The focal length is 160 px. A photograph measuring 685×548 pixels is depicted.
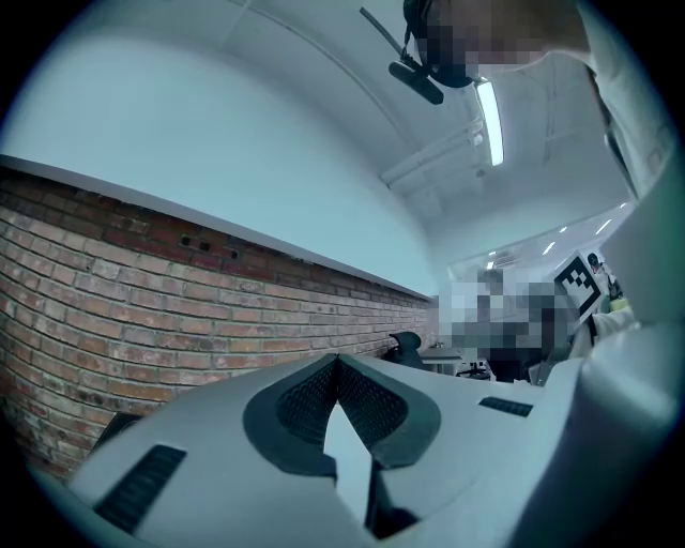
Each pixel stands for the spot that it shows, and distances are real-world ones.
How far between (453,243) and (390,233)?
2.221 m

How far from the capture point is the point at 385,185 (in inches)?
79.38

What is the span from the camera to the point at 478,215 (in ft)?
8.537

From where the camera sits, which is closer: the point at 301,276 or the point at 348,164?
the point at 301,276

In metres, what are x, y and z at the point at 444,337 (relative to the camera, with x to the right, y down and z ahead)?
(1.881, 1.171, 2.603)

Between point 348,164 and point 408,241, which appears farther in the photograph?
point 408,241

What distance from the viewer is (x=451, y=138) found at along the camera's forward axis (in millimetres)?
1299

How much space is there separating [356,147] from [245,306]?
82.34 inches

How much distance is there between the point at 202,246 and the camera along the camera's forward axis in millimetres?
511

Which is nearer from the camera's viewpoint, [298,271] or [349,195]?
[298,271]

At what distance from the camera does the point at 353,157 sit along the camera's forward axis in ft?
4.869

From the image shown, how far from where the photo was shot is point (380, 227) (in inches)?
56.51

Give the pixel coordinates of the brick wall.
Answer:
[161,289]

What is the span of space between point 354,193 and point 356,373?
1.382 m

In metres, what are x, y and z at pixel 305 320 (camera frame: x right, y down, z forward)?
(-0.186, 0.229, 0.777)

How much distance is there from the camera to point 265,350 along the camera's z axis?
59.5 centimetres

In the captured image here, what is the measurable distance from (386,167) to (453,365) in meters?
3.550

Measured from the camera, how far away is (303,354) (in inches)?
28.04
